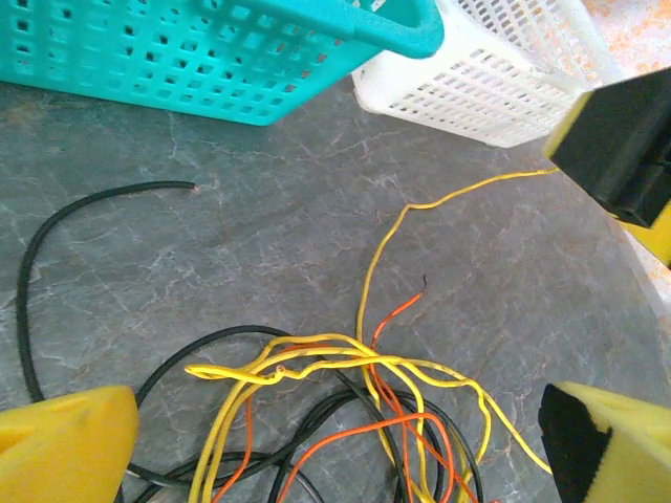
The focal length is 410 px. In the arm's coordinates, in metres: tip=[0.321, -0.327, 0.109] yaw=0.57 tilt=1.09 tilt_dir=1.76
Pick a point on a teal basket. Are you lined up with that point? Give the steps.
Teal basket: pixel (158, 53)
Where the gripper would land if lowered vertically: (210, 437)
Offset right in the image: about -0.055 m
Offset up in the image: about 0.135 m
Image right, in the arm's axes = (cos(yaw), sin(yaw)) = (cos(0.57), sin(0.57)) = (0.842, 0.540)
Image up, in the arm's axes = (-sin(yaw), cos(yaw)) = (-0.540, 0.842)
Move = offset right * image right + offset up * image up = -0.055 * (0.842, 0.540) + 0.135 * (-0.540, 0.842) = (-0.119, 0.084) m
New position = tip + move = (0.321, -0.327) + (-0.119, 0.084) = (0.202, -0.243) m
Distance to move = sqrt((-0.119)^2 + 0.084^2) = 0.146 m
Lined up (within 0.02 m)? 0.146 >= 0.02, so no
